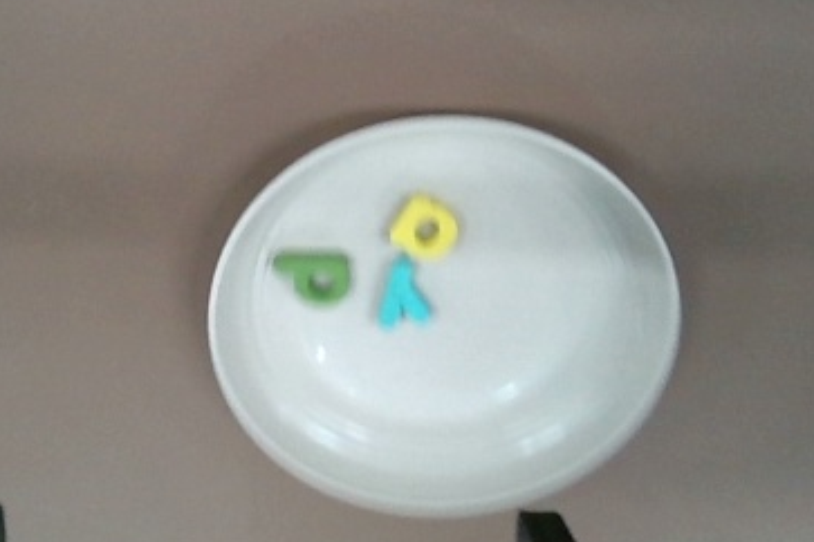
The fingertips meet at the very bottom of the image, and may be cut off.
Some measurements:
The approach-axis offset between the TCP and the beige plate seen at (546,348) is 22.6 centimeters.
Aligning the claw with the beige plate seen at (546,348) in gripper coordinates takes 11.2 centimeters to the right and 2.8 centimeters down.
